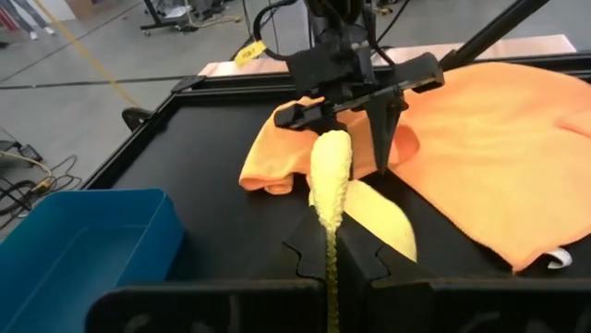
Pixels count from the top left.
viewer distance to pixel 214,113	57.3cm
point-to-point distance pixel 220,67–pixel 563,273	70.1cm
camera-to-pixel 197,240 distance	37.0cm
viewer distance to pixel 220,67	71.2cm
deeper object, pixel 450,263 vs pixel 355,275	pixel 450,263
farther object (pixel 563,273 | pixel 308,144)	pixel 308,144
Distance (pixel 355,275, pixel 214,113)	55.1cm
pixel 197,240–pixel 308,144 distance	18.6cm
